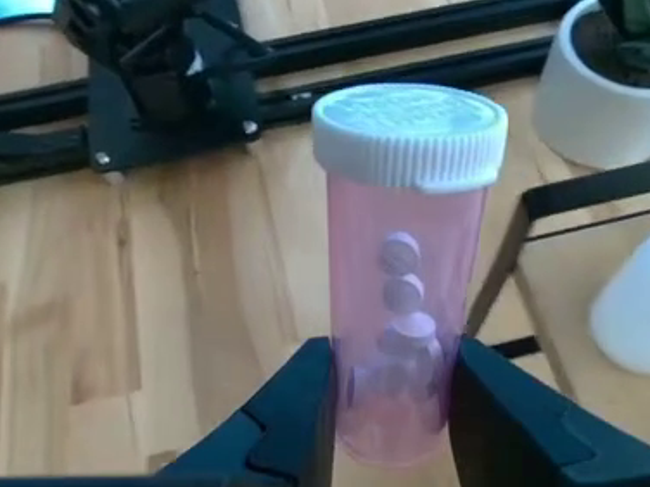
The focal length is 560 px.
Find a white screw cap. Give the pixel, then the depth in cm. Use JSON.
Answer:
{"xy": [410, 139], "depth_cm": 7.4}

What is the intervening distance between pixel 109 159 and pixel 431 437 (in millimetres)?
354

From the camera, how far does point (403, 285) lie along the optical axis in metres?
0.086

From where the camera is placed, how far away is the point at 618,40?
0.349 m

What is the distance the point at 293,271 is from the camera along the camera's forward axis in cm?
37.4

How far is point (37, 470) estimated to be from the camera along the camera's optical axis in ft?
1.055

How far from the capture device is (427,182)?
76 mm

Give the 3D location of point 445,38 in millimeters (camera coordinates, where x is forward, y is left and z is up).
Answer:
(462, -99, 168)

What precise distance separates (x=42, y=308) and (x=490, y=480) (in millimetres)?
365

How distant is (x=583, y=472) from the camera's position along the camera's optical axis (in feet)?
0.186

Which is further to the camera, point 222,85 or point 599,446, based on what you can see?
point 222,85

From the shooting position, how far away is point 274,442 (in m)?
0.064

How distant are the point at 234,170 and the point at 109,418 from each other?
0.191 m

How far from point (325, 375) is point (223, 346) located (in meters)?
0.277

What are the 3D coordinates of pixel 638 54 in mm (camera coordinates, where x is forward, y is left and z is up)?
(334, -189, 114)

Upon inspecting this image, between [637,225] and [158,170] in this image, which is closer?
[637,225]

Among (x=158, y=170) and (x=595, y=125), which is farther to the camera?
(x=158, y=170)

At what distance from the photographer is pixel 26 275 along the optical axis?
387mm
